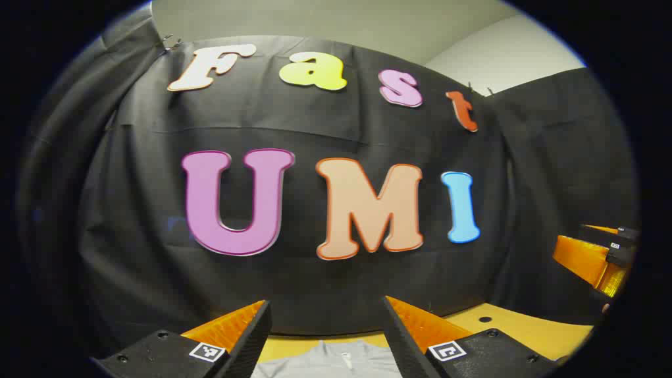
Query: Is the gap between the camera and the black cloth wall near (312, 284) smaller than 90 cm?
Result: yes
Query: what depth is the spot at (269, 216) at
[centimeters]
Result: Around 49.8 cm.
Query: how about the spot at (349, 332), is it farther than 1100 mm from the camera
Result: no
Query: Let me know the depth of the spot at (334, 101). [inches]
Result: Its depth is about 25.6 in.
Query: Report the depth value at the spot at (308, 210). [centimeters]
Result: 53.7 cm, roughly.
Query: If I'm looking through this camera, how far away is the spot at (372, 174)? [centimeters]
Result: It's 60.7 cm away.
